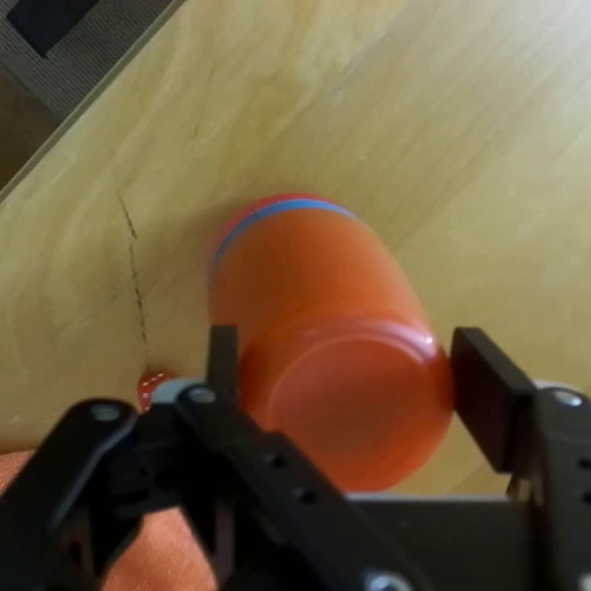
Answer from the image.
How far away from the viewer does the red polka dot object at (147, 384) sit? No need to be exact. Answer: 30 cm
